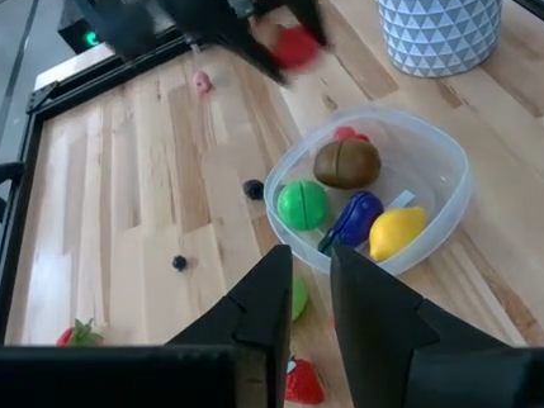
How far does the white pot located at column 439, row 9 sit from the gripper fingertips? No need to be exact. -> Estimated at 39 cm.
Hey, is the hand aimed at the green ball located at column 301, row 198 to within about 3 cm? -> No
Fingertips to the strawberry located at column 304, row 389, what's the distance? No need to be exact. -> Estimated at 24 cm.
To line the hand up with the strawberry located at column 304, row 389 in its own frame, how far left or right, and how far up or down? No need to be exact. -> The alignment correction needed for the strawberry located at column 304, row 389 in gripper coordinates is 1 cm to the right and 19 cm down.
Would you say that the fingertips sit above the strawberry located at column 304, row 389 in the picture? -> Yes.
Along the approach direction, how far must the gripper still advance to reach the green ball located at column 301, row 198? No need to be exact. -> It's 26 cm.
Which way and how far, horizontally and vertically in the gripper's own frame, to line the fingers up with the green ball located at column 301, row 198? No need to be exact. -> Go 1 cm to the right and 8 cm down.
